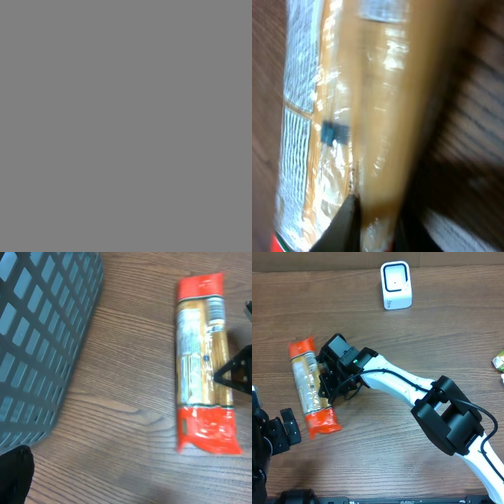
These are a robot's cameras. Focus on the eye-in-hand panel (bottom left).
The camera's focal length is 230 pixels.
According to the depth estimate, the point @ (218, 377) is 33.0 cm from the camera.
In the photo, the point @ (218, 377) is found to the right of the gripper.
